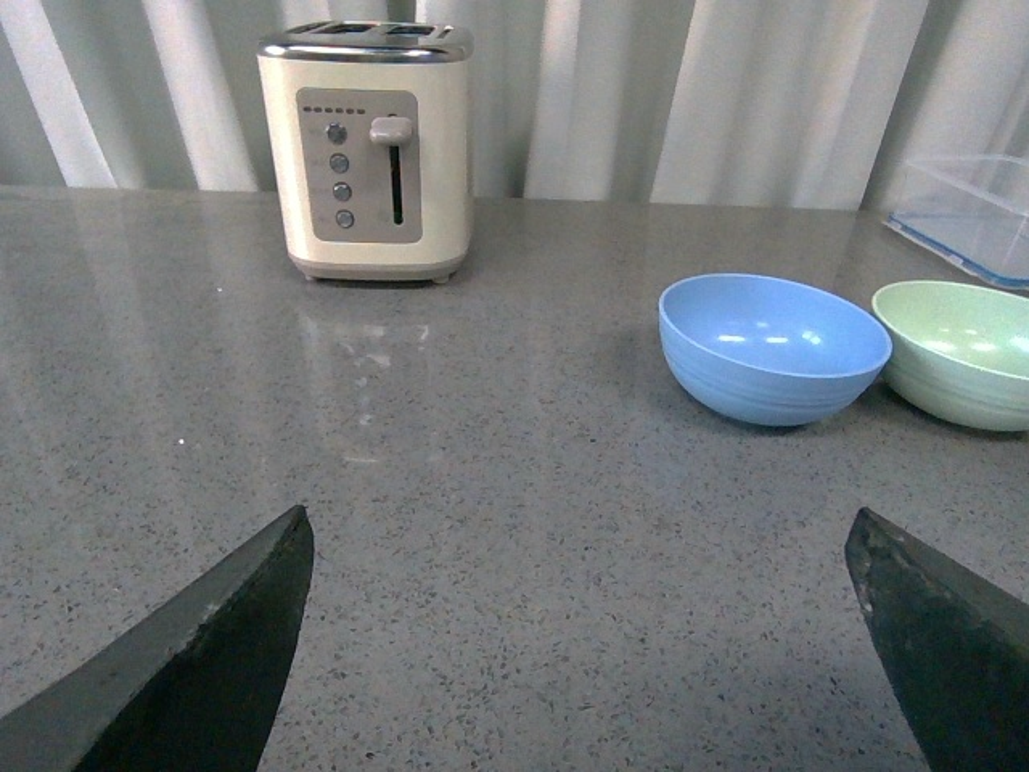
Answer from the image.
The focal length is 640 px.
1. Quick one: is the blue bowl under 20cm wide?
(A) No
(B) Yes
(B) Yes
